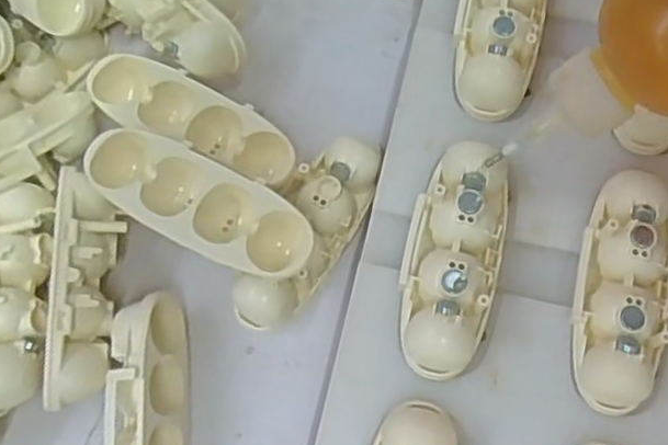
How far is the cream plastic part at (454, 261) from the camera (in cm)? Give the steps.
Edges: (473, 142), (429, 380)
Physical span: about 6.3 cm
Span in pixels = sqrt((473 - 429)^2 + (380 - 142)^2) = 242 px
Focal length: about 770 px
Distance from the camera = focal length * physical span / span in pixels = 770 * 6.3 / 242 = 20.0 cm
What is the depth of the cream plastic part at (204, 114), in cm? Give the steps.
Edges: (88, 75), (298, 164)
Physical span: about 6.7 cm
Span in pixels = sqrt((298 - 88)^2 + (164 - 75)^2) = 228 px
Distance from the camera = focal length * physical span / span in pixels = 770 * 6.7 / 228 = 22.6 cm
